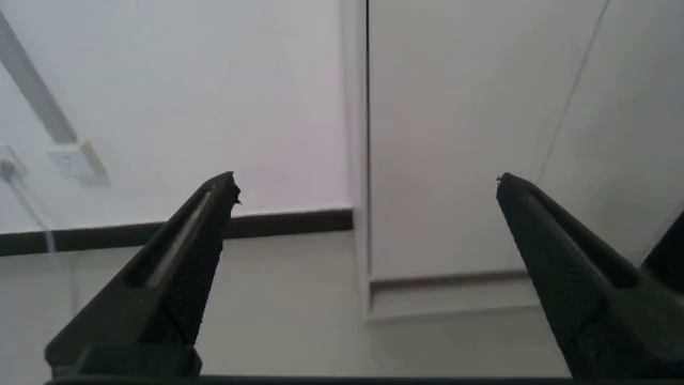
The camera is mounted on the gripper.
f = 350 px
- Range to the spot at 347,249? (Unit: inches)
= 35.9
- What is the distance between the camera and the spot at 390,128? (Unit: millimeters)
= 469
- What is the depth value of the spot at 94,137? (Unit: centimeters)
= 76.1
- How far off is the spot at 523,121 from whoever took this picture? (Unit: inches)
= 18.7
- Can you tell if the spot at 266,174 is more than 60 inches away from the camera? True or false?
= False.
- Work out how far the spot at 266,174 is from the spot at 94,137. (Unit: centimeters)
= 38.1
